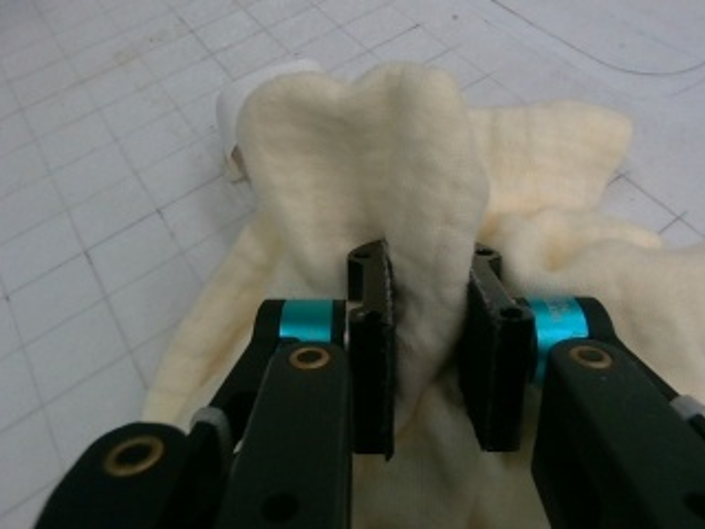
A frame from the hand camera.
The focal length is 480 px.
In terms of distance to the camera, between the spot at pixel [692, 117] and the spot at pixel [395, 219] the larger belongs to the spot at pixel [692, 117].
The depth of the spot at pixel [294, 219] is 108 mm.
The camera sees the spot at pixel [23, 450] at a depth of 117 mm.
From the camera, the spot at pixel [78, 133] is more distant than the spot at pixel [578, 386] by 112 mm.
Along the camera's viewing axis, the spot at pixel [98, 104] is 180 mm out.
